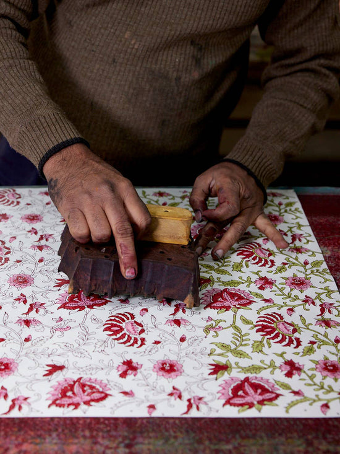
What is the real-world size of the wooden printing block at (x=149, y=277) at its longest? about 185 mm
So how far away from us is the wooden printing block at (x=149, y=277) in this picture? about 856 mm
